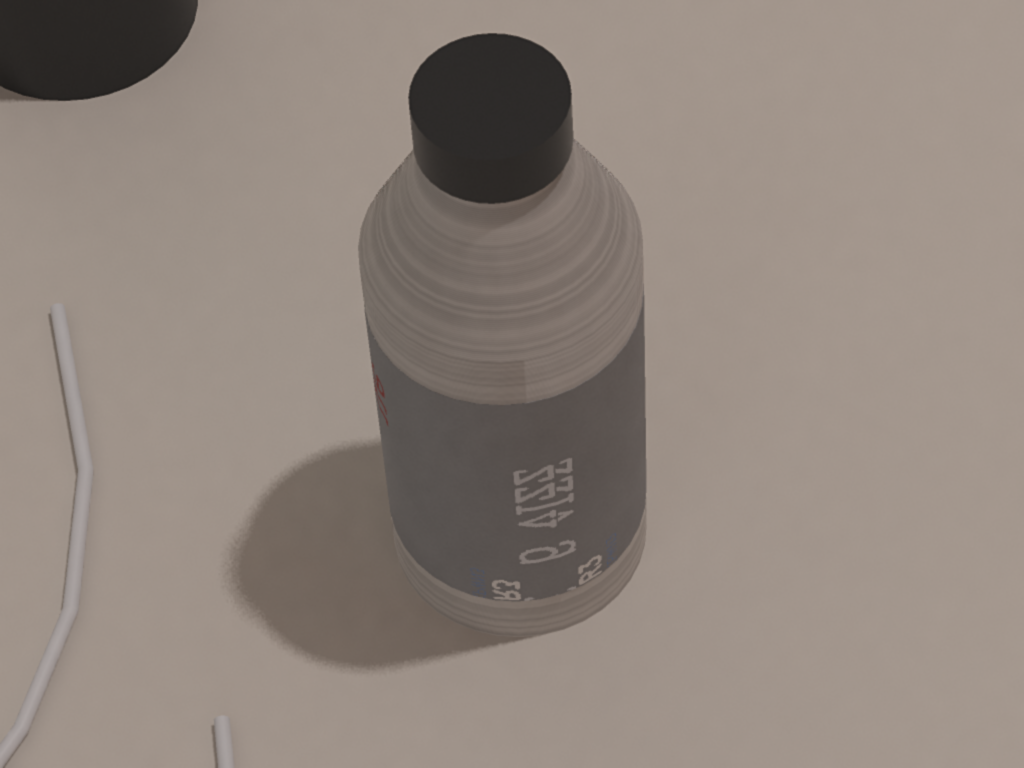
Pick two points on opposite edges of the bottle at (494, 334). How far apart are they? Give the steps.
Actual span ≈ 5.4 cm
Edge pixels: (368, 338), (644, 331)
Span in the image = √((644 - 368)² + (338 - 331)²) = 276 px
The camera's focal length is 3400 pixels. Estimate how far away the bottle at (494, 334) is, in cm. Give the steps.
Distance = focal length × actual span / span in the image = 3400 × 5.4 / 276 = 66.5 cm
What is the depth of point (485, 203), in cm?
62.4
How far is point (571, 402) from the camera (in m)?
0.661
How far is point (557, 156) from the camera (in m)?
0.623
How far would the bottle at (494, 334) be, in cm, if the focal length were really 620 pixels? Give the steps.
Distance = focal length × actual span / span in the image = 620 × 5.4 / 276 = 12.1 cm
